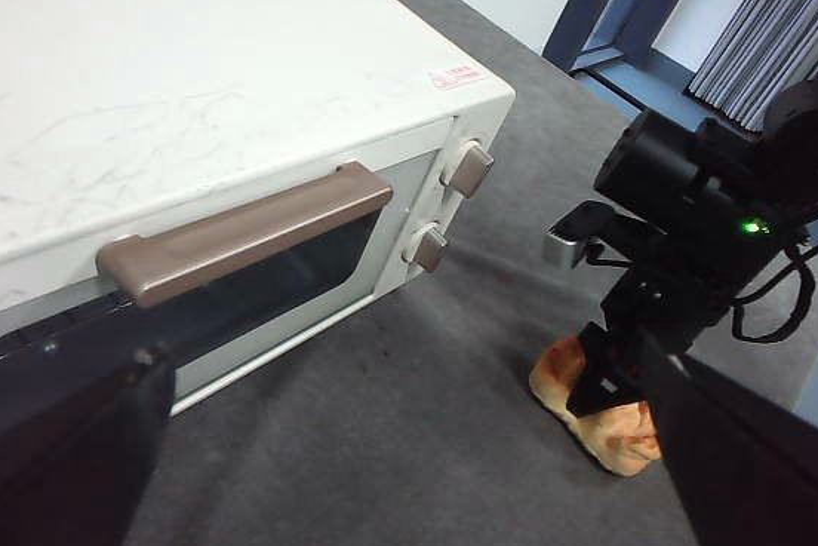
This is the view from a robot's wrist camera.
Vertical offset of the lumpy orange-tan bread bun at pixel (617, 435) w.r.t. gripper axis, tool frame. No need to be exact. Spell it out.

down: twenty-four centimetres

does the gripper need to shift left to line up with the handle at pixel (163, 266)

yes

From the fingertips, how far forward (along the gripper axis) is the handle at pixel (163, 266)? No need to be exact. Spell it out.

twelve centimetres

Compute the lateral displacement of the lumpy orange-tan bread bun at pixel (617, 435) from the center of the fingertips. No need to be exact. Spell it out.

right: fourteen centimetres

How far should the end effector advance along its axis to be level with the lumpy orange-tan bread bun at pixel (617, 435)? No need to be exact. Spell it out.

twenty-seven centimetres

